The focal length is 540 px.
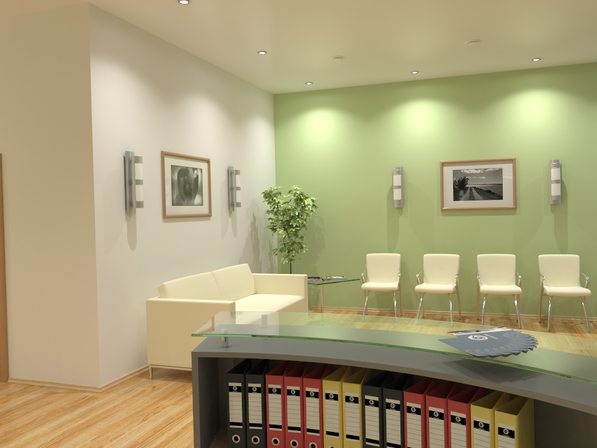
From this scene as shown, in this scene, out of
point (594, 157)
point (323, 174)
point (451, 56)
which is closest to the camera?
point (451, 56)

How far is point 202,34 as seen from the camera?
18.1ft

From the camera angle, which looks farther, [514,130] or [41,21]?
[514,130]

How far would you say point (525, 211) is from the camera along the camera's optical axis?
729 cm

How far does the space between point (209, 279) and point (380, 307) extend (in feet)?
10.3

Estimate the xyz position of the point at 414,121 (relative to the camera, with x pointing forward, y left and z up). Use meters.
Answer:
(7.76, -1.67, 1.47)

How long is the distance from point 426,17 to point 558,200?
11.1 feet

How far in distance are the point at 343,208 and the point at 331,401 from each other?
256 inches

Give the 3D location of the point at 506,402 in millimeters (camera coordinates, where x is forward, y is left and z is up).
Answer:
(1606, -614, -529)

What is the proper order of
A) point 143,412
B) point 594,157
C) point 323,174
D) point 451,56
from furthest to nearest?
point 323,174
point 594,157
point 451,56
point 143,412

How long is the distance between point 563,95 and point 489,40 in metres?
1.84

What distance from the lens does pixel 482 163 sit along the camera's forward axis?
7.46 meters

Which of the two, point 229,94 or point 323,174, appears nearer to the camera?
point 229,94

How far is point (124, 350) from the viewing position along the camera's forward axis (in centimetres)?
504

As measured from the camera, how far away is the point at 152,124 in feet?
18.0

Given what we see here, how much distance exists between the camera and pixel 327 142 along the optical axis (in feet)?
26.9

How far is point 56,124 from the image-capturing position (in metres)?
4.80

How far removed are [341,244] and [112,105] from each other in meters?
4.25

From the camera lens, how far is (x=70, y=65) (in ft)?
15.5

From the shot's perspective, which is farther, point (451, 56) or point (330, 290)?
point (330, 290)

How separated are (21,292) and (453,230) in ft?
17.8

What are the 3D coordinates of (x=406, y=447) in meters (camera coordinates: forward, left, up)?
(1.62, -0.32, -0.66)

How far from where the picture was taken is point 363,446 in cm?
172
